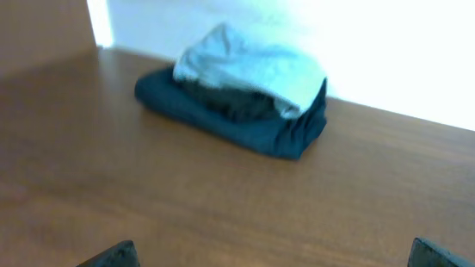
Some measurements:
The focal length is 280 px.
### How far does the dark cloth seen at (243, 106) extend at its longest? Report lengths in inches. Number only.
5.1

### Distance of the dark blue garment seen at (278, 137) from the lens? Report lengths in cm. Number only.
38.2

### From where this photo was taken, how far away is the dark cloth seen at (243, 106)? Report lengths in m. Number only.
0.390

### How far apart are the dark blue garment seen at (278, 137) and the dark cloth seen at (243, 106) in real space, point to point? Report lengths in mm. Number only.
65

